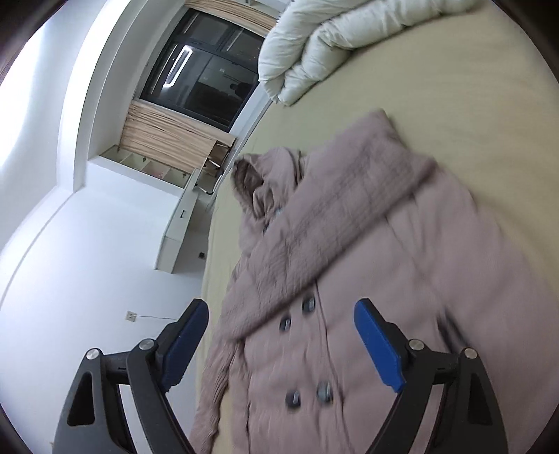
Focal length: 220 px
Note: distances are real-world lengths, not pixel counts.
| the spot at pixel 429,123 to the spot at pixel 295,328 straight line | 319 millimetres |
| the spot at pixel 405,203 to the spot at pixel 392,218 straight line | 21 millimetres |
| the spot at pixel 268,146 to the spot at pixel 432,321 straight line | 830 millimetres |
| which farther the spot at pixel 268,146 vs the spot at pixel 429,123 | the spot at pixel 268,146 |
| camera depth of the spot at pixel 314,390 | 197 millimetres |
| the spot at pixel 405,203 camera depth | 183 millimetres |
